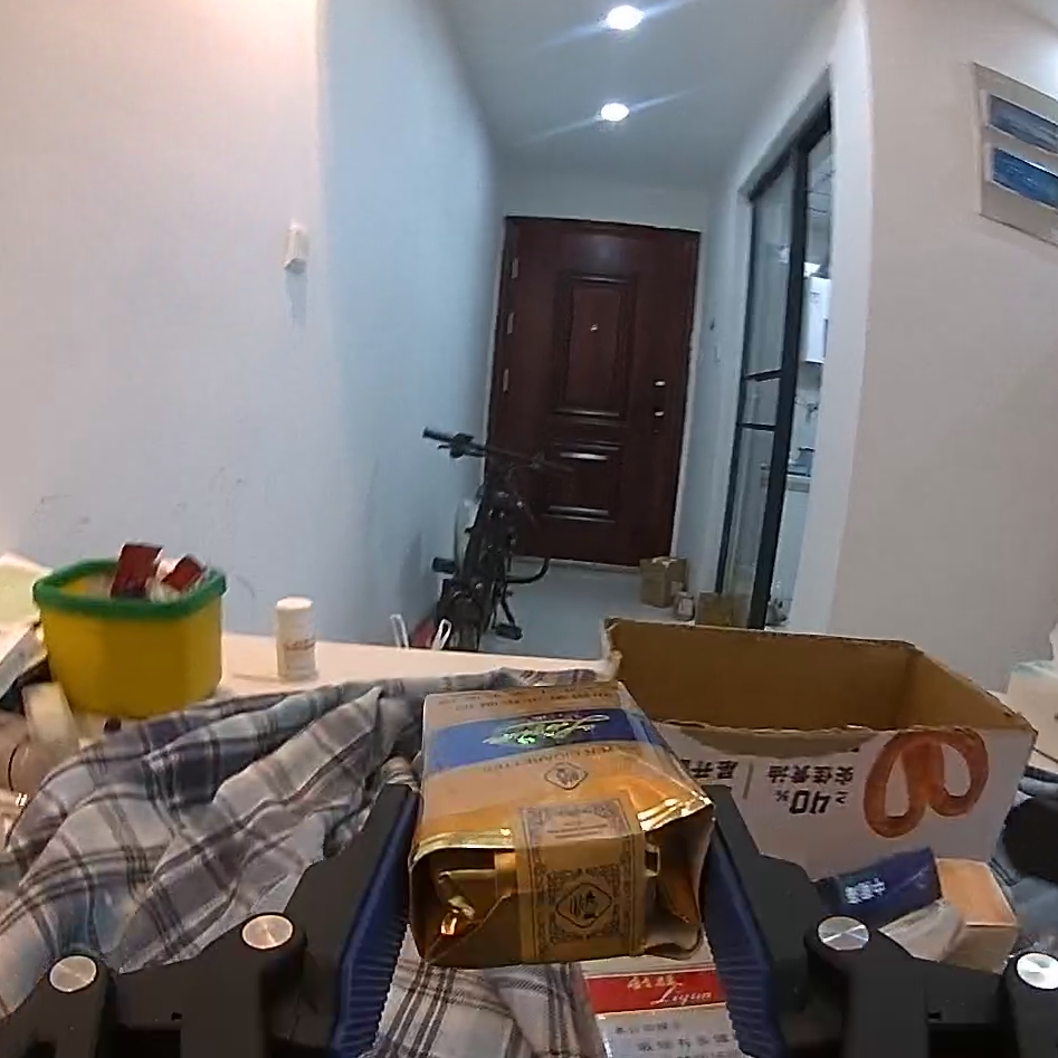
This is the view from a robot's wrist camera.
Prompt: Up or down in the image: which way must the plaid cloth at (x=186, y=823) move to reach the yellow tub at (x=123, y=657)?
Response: up

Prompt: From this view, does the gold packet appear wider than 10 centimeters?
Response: no

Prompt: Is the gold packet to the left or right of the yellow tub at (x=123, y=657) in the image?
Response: right

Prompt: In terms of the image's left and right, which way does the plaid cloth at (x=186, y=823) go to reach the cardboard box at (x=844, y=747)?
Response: right

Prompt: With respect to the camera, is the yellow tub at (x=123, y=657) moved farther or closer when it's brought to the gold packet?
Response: closer

